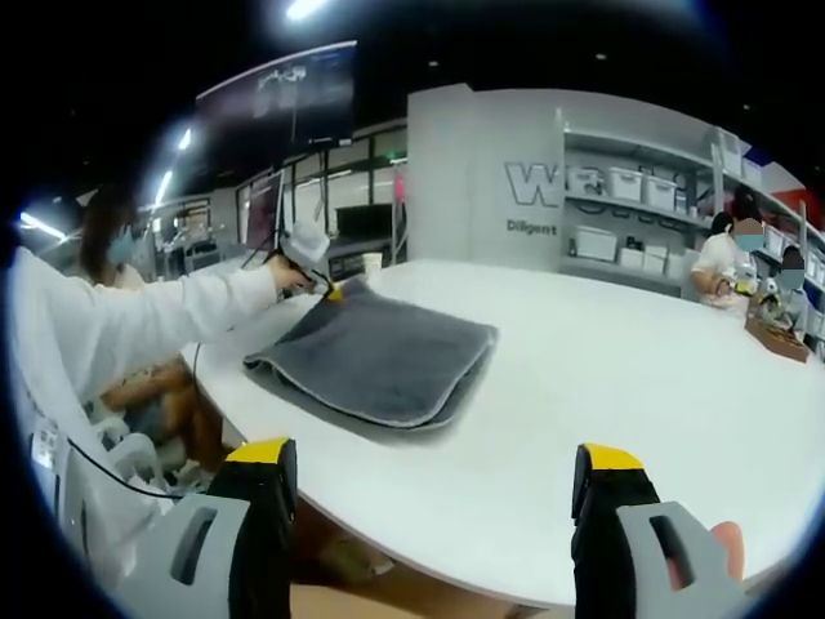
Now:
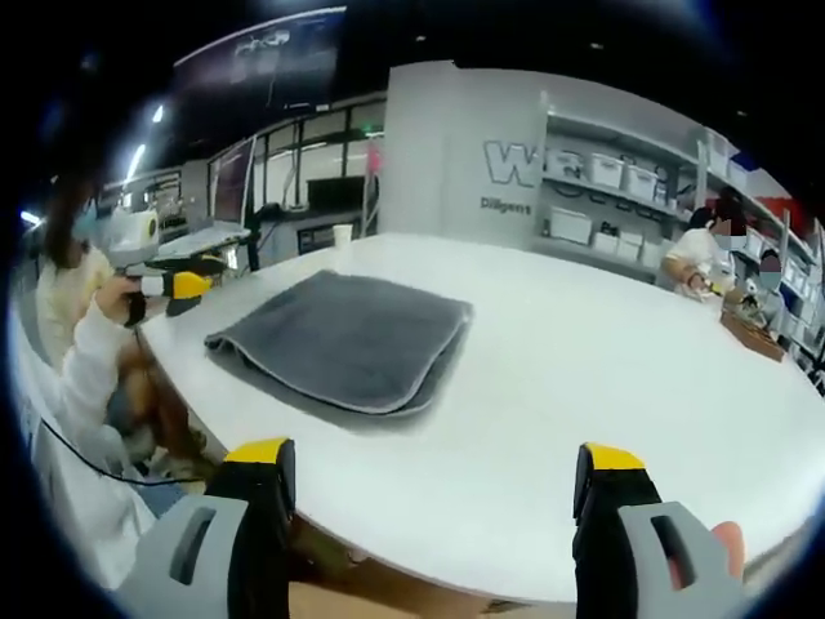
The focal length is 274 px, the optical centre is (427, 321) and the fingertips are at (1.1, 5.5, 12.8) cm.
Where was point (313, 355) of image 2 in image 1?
[345, 374]
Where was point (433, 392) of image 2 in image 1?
[456, 409]
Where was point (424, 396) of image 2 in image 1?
[448, 412]
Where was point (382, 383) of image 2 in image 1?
[408, 400]
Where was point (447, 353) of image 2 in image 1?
[472, 375]
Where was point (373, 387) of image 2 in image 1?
[399, 403]
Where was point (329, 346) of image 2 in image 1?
[359, 367]
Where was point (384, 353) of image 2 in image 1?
[411, 374]
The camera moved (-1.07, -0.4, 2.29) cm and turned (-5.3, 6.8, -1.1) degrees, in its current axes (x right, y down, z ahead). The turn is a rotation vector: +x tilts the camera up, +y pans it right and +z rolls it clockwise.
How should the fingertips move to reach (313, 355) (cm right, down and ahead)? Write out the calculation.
In image 1: (345, 374)
Lens distortion: small
Without the rotation = (345, 374) rotated by (5.3, -6.8, 1.1) degrees = (309, 348)
Shift in y = 348 - 355 = -7 px, too small to triangulate
Depth ≈ 31.6 cm
Right of the camera ≈ -14.0 cm
Down from the camera ≈ 4.1 cm
From the fingertips = (right, down, depth) - fingertips = (-14.0, 4.1, 31.6) - (1.1, 5.5, 12.8) = (-15.1, -1.4, 18.8) cm
Between the fingers? no
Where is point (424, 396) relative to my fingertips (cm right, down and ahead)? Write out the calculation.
In image 1: (448, 412)
Lens distortion: too large to triangulate
Depth ≈ 27.0 cm
Right of the camera ≈ -0.3 cm
Down from the camera ≈ 7.6 cm
From the fingertips = (right, down, depth) - fingertips = (-0.3, 7.6, 27.0) - (1.1, 5.5, 12.8) = (-1.4, 2.1, 14.2) cm
Between the fingers? no
